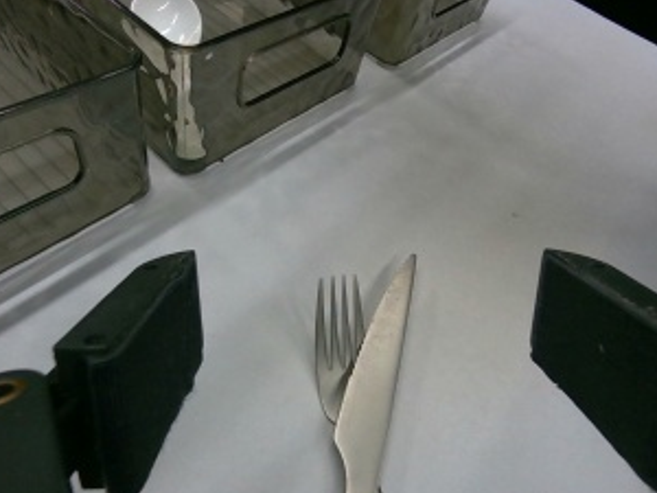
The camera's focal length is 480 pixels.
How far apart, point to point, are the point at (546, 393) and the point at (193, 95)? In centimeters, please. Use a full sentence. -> The straight-line distance between the point at (546, 393) and the point at (193, 95) is 21.2 cm.
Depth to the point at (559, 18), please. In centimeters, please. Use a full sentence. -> The picture puts the point at (559, 18) at a depth of 46.7 cm.
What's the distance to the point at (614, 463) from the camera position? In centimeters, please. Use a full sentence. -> Looking through the camera, the point at (614, 463) is about 21.0 cm away.
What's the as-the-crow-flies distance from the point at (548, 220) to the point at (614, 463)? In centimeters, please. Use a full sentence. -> The vector from the point at (548, 220) to the point at (614, 463) has a length of 14.0 cm.
